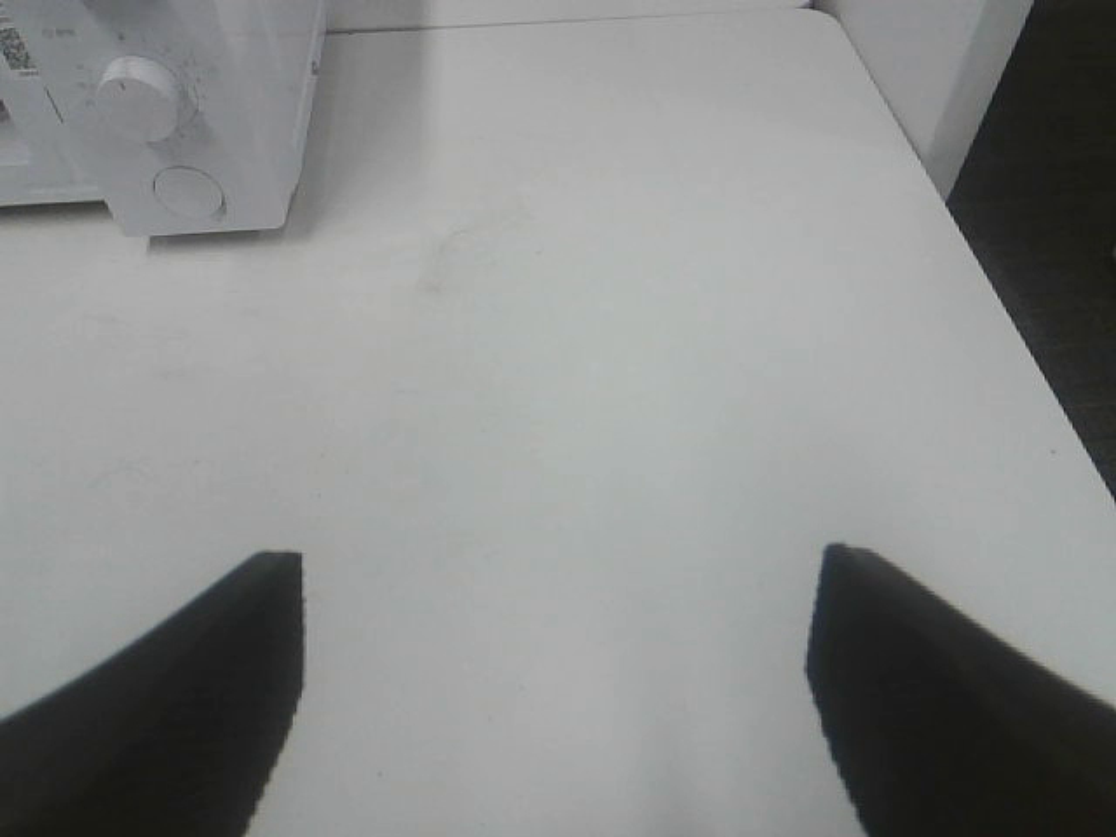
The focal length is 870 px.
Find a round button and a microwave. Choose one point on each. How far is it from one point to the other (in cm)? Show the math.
Round button: at (187, 190), depth ≈ 48.2 cm
Microwave: at (157, 108), depth ≈ 42.5 cm
Offset in the image plane ≈ 2.9 cm
Depth offset = 48.2 − 42.5 = 5.7 cm
Distance = √(offset in the image plane² + depth offset²) = √(2.9² + 5.7²) = 6.4 cm
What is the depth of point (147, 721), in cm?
7.7
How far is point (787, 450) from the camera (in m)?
0.427
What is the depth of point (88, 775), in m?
0.067
